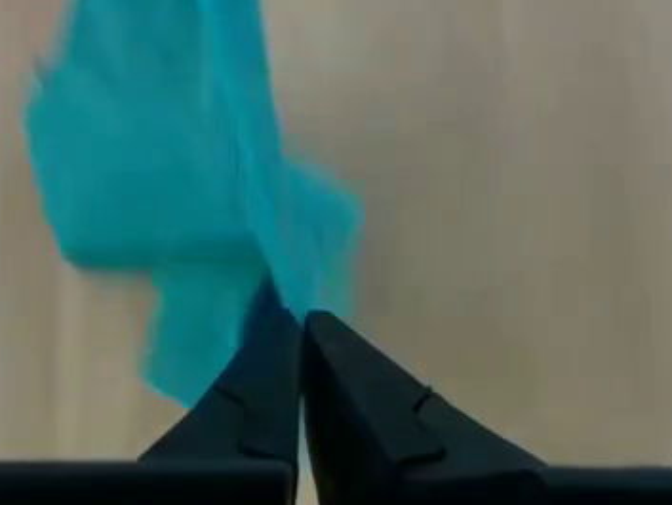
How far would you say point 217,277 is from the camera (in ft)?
0.99

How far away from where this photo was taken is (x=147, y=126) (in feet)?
1.00

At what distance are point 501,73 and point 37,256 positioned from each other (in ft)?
0.84

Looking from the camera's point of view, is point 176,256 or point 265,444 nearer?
point 265,444

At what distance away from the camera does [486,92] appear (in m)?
0.30

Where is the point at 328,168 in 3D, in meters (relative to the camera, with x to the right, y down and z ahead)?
(-0.005, -0.041, 0.305)

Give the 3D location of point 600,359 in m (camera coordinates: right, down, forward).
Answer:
(0.111, 0.045, 0.281)

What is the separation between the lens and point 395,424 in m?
0.07

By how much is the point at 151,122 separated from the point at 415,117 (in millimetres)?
132

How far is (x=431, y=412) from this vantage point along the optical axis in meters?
0.07

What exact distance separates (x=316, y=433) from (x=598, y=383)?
220 millimetres

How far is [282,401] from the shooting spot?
0.07 metres

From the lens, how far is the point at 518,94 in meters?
0.30

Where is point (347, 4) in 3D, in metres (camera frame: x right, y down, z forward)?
(0.005, -0.125, 0.311)

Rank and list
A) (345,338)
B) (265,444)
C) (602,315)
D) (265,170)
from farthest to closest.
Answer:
(602,315)
(265,170)
(345,338)
(265,444)

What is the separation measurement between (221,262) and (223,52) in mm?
152

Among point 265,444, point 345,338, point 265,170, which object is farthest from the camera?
point 265,170

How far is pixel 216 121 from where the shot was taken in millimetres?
296

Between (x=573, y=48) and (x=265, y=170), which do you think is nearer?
(x=265, y=170)

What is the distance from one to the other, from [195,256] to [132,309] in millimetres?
46

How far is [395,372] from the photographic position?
0.268 feet

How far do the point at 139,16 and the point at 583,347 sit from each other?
0.27 meters
